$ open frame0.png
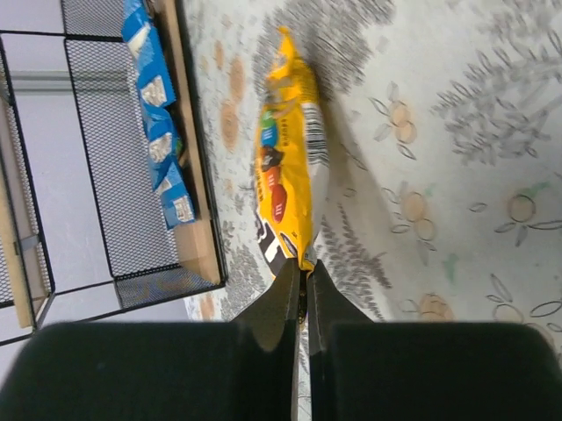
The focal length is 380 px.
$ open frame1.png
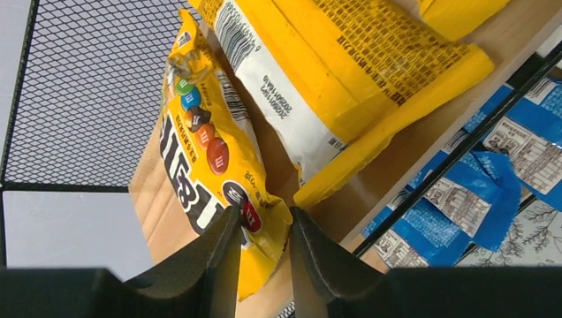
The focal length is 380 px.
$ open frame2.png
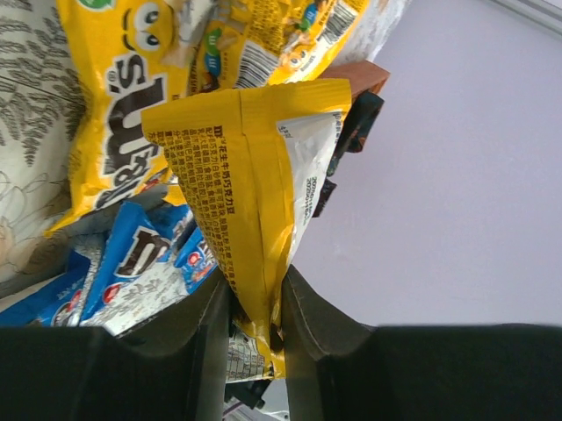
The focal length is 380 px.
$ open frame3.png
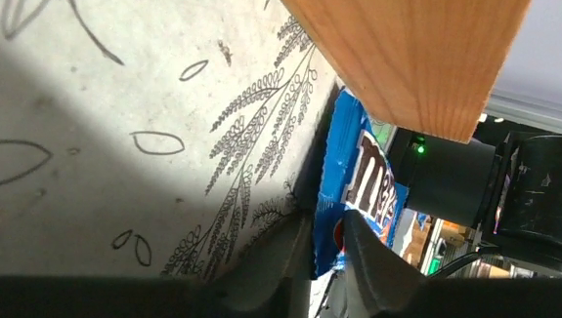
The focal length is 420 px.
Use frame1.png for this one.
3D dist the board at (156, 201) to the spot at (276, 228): 0.136 m
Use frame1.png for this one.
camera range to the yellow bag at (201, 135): 0.148 m
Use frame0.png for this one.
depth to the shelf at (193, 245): 0.416 m
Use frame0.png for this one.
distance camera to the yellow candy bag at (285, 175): 0.161 m
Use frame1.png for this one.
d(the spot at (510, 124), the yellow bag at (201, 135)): 0.170 m
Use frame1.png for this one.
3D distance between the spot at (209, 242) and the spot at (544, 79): 0.196 m
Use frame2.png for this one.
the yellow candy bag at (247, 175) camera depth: 0.109 m
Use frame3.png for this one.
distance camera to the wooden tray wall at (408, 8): 0.074 m
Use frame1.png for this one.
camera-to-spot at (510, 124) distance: 0.211 m
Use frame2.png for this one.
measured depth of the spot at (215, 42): 0.181 m
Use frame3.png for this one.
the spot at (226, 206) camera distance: 0.098 m
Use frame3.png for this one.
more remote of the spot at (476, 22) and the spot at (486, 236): the spot at (486, 236)
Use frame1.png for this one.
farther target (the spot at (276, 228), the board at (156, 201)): the board at (156, 201)
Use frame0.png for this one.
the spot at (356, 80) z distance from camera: 0.162 m
